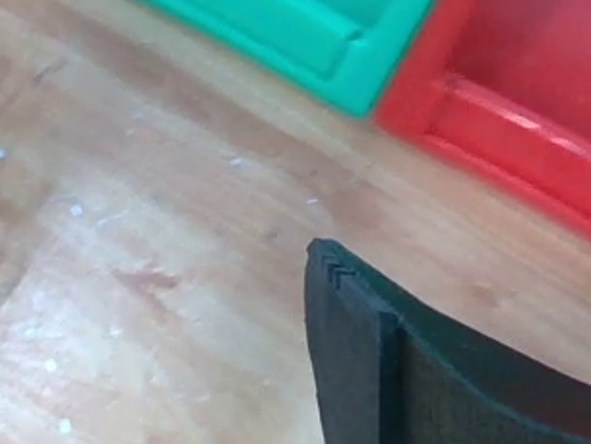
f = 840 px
The distance between the lens and pixel (62, 22) is 29.5 centimetres.
The estimated distance from pixel (281, 105) to pixel (62, 22) is 8.7 centimetres.
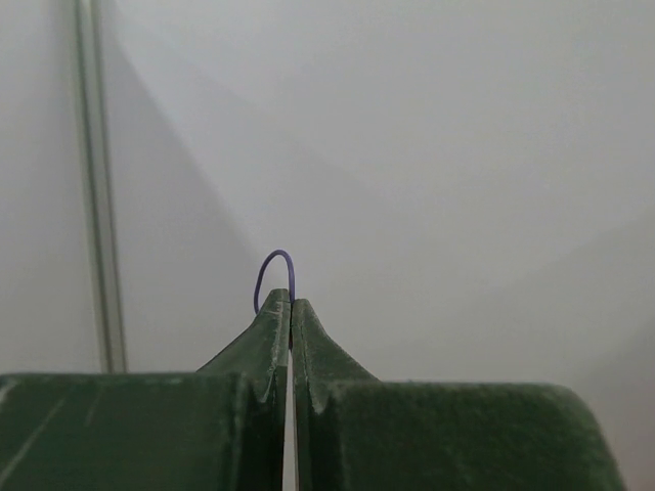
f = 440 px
The distance between the lens and pixel (584, 84) is 58.3 centimetres.
The estimated distance from pixel (266, 152) to pixel (289, 45) is 13.5 centimetres.
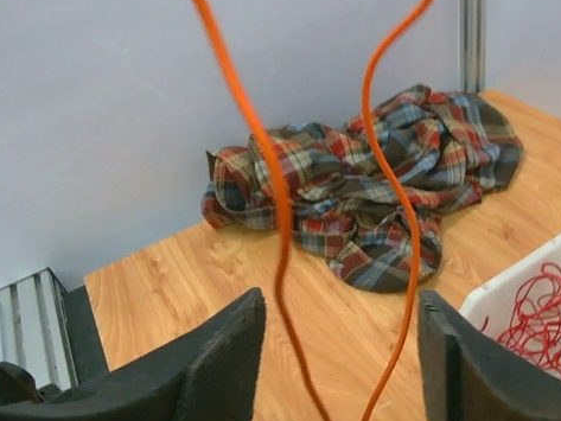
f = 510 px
The distance between the lens and pixel (165, 103) is 68.9 centimetres.
The estimated distance from pixel (442, 211) to pixel (20, 234) is 53.3 centimetres.
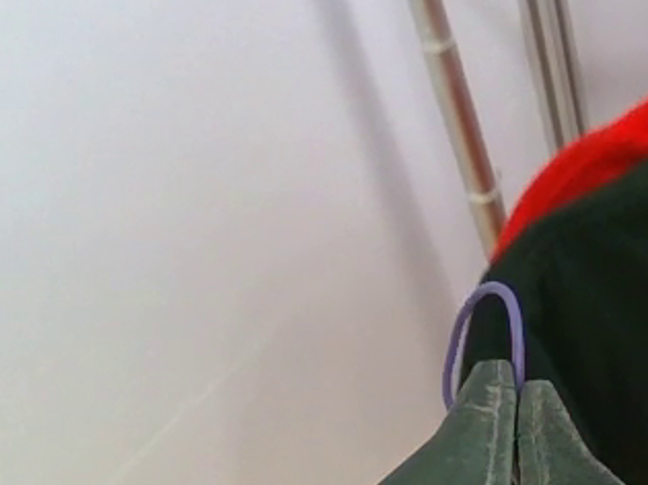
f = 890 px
The distance between the lens and pixel (367, 173) is 64.4 centimetres.
The estimated distance from pixel (642, 336) to pixel (367, 173) is 30.5 centimetres.
